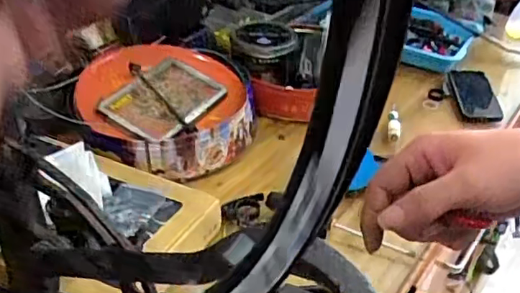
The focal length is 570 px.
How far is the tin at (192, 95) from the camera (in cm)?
92.5
